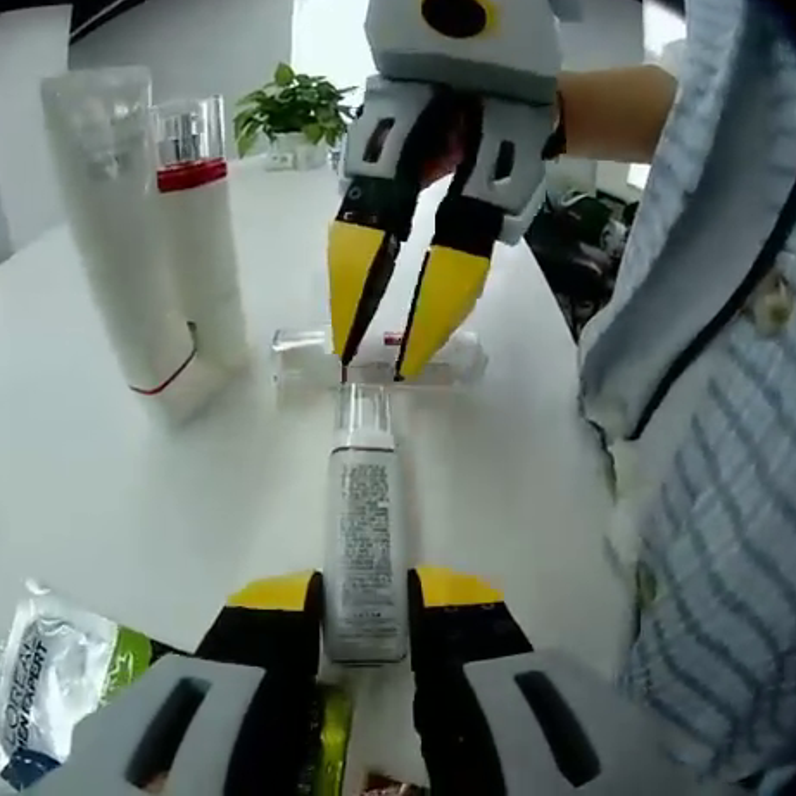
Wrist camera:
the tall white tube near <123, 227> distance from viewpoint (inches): 4.4
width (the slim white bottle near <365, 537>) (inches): 1.0
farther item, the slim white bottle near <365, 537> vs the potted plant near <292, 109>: potted plant
